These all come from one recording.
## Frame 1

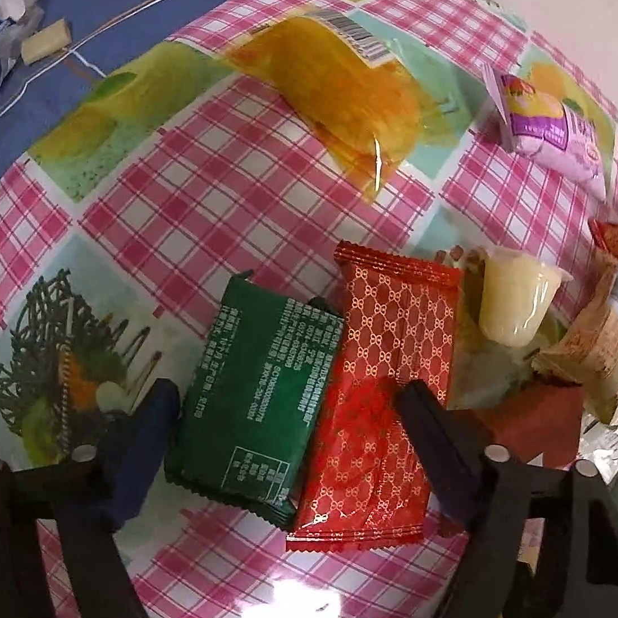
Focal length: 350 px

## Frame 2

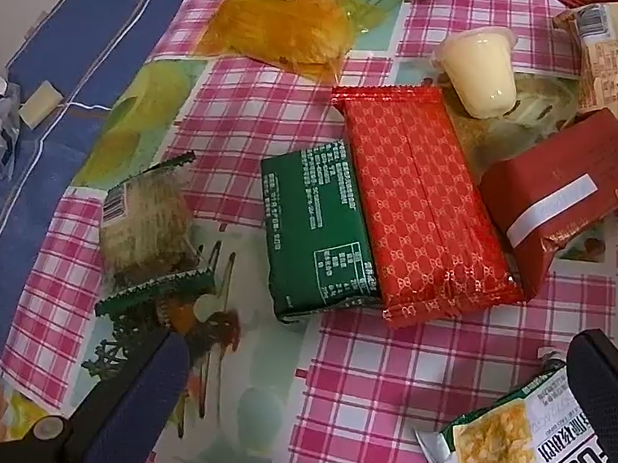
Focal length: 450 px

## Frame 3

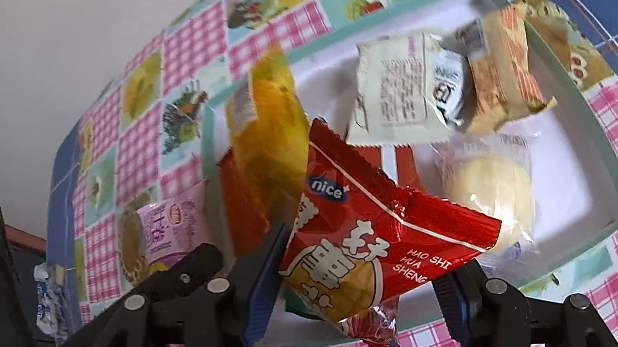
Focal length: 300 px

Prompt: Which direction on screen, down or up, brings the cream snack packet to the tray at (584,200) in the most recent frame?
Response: Down

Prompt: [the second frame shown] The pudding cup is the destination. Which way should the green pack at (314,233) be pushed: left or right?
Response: Right

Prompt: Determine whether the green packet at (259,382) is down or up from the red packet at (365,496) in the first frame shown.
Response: Up

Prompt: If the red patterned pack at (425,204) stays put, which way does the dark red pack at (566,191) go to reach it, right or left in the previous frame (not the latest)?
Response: Left

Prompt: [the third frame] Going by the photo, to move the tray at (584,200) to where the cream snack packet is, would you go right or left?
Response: Left

